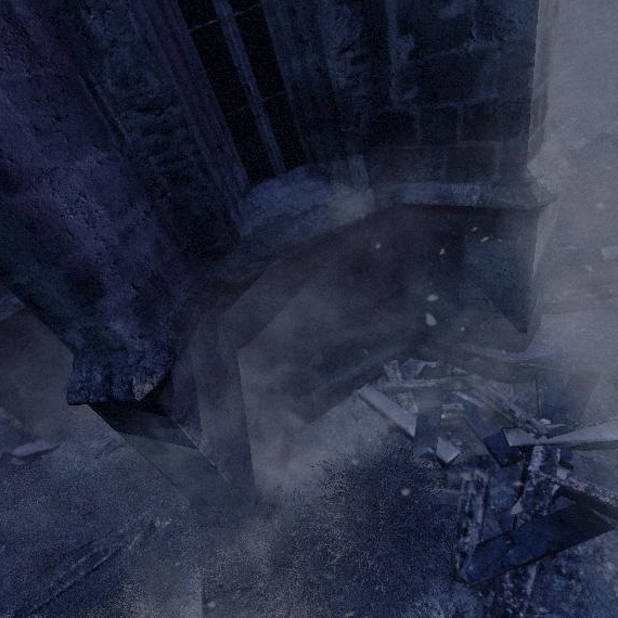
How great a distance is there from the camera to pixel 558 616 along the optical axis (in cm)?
255

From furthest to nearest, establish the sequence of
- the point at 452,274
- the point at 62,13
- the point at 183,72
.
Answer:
the point at 452,274
the point at 183,72
the point at 62,13

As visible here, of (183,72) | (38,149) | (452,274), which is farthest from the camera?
(452,274)

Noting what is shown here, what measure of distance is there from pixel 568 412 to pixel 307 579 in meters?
2.98

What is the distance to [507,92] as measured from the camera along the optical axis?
2522 mm

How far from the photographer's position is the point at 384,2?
2692 mm

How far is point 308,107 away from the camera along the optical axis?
316 cm

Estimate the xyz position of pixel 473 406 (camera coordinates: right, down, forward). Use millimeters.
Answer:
(1840, 1083, 3890)

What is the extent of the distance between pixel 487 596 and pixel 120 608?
9.90ft

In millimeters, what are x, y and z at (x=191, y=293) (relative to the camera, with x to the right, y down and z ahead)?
(-1015, -138, 2998)

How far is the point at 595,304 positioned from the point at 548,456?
211 cm

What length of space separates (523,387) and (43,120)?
16.1ft

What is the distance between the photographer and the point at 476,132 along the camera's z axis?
2.82 meters

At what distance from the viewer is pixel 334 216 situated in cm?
344

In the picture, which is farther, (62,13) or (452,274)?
(452,274)

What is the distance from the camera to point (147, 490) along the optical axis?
413cm

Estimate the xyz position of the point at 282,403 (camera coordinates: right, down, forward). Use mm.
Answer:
(-327, 1169, 4302)

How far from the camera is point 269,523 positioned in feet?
11.7

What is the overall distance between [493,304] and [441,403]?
4.14ft

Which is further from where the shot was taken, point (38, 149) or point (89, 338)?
point (89, 338)

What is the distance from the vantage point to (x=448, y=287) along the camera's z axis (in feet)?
12.6

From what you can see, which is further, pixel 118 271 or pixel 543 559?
pixel 543 559

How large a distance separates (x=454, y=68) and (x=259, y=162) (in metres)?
1.82
